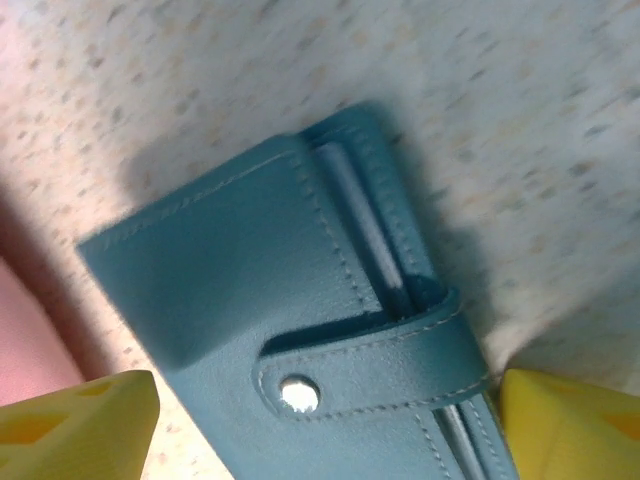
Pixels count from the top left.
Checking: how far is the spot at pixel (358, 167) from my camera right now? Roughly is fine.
3 inches
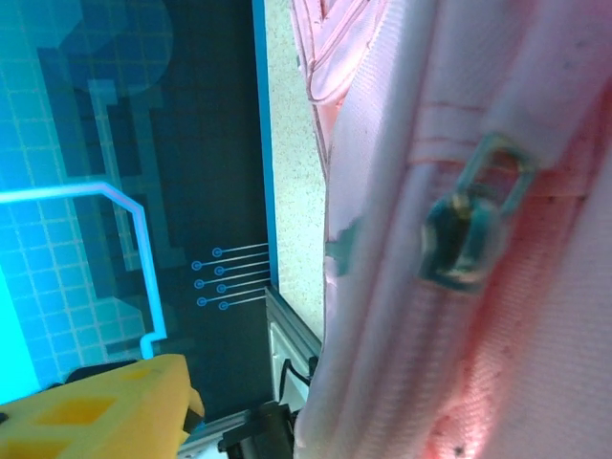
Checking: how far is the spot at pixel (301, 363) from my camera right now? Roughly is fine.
24 inches
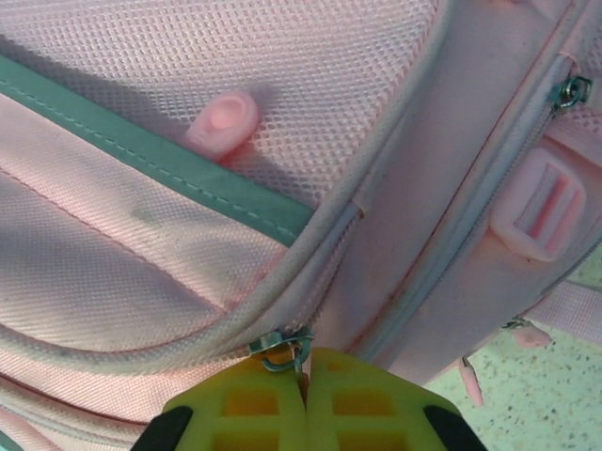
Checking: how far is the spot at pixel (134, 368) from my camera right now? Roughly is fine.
3 inches
